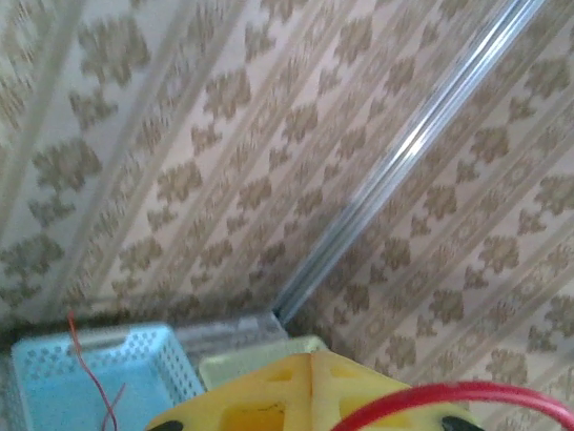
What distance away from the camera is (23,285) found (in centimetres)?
51.8

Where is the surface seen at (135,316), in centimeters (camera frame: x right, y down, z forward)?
(-25.6, 17.2, 69.7)

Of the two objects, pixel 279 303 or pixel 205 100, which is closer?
pixel 205 100

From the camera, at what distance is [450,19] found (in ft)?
2.108

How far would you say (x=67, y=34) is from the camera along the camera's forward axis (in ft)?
1.194

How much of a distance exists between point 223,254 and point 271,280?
0.658 ft

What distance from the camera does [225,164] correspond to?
1.896 ft

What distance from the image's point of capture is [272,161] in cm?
63.2

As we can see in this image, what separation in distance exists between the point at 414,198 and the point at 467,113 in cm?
18.3

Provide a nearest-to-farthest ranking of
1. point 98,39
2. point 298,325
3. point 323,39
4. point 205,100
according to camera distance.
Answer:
point 98,39 → point 205,100 → point 323,39 → point 298,325

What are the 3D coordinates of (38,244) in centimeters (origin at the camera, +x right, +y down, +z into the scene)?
(-29.4, 3.4, 49.2)

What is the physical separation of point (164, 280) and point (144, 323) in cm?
10.9

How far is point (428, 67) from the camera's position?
0.694 metres

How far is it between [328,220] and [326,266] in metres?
0.118

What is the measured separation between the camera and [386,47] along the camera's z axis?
604 mm

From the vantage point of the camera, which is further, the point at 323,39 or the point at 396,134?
the point at 396,134

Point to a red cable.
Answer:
(457, 396)

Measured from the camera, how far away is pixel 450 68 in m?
0.735
